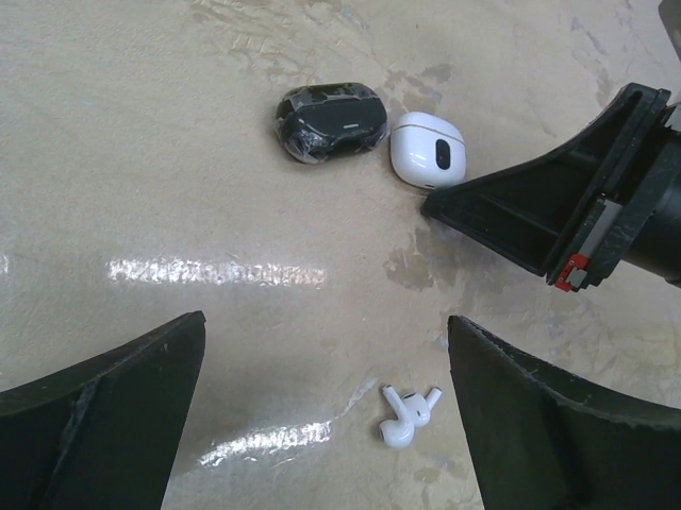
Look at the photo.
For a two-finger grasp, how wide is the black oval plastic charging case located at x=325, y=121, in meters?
0.036 meters
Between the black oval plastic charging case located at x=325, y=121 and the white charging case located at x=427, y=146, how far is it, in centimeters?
6.9 centimeters
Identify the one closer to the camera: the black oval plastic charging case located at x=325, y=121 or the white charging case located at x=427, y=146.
the black oval plastic charging case
